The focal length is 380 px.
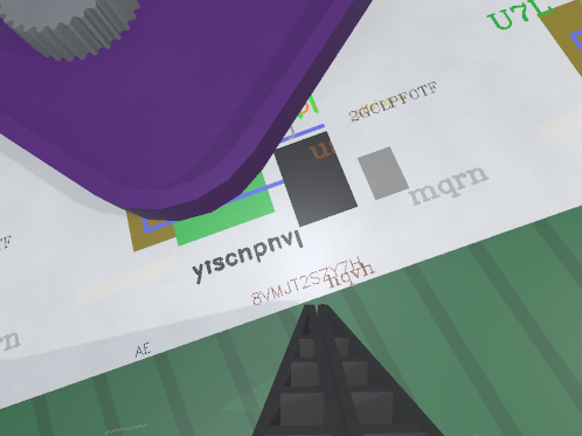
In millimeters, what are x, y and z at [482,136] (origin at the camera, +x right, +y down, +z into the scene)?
(67, -29, 133)

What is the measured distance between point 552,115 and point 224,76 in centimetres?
12.1

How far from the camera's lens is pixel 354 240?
13.0cm

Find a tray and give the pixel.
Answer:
(168,57)

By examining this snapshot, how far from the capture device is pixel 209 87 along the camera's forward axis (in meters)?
0.149

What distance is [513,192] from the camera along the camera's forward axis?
127mm

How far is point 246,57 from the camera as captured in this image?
151 mm

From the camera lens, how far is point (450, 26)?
0.146 m

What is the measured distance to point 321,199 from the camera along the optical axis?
5.31 inches

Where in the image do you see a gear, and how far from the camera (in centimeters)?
[71,4], 14.6 centimeters

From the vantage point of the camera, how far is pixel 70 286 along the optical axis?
13.8 cm

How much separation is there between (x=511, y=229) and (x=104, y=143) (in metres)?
0.151

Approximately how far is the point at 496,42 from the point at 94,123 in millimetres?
161

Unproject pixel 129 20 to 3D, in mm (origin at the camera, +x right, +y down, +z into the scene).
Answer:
(-72, -88, 163)

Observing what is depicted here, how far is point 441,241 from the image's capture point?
0.126m
